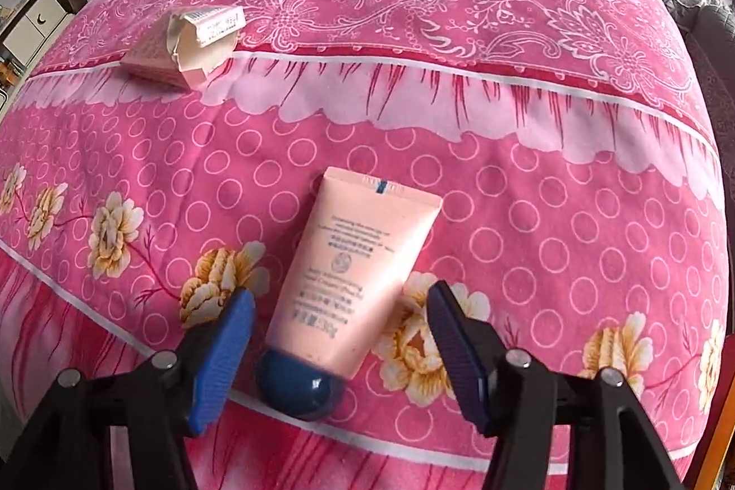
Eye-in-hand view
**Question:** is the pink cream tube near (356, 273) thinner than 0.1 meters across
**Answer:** yes

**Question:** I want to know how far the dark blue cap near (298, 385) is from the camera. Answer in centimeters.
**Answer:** approx. 10.0 centimeters

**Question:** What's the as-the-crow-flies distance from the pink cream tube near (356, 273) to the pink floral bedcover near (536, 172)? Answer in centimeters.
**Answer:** approx. 9.2 centimeters

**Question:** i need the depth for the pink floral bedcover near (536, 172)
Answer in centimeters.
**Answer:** approx. 13.6 centimeters

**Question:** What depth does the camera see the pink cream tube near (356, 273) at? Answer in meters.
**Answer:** approx. 0.119 meters

